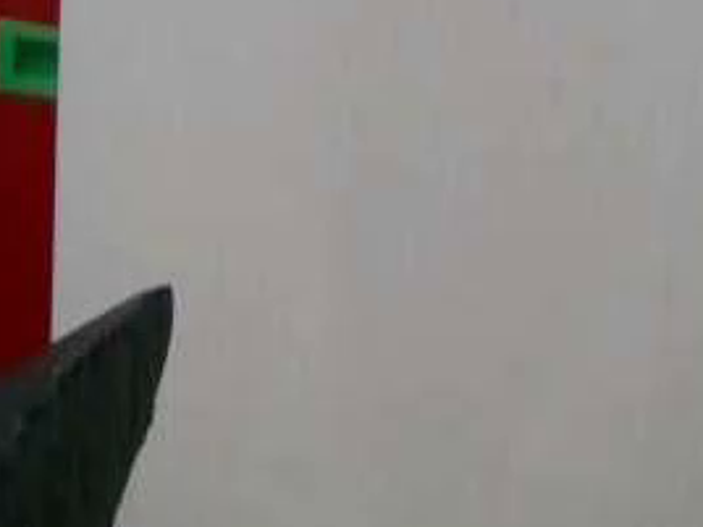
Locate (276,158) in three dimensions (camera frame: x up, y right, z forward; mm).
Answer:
(41, -38, 463)

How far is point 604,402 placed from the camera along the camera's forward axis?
432mm

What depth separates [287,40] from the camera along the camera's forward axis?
458mm

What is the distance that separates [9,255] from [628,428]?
45.9 centimetres

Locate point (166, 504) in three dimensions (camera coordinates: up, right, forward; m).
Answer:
(-0.103, -0.103, 0.490)

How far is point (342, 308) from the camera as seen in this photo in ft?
1.509

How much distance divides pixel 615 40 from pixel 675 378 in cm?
13.3

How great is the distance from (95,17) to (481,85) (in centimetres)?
21.2

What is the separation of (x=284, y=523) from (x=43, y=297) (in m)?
0.271

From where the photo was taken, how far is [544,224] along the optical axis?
0.434 meters

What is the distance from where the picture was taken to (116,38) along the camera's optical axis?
47.8 cm

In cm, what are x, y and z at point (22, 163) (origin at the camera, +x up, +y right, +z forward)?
(5.3, -23.7, 64.8)

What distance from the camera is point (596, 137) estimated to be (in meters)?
0.425

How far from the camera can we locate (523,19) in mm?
430

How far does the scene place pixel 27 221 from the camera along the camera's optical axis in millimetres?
648

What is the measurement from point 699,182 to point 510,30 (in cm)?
11.2

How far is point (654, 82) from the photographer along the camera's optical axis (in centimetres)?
41.7

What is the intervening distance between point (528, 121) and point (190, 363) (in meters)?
0.209
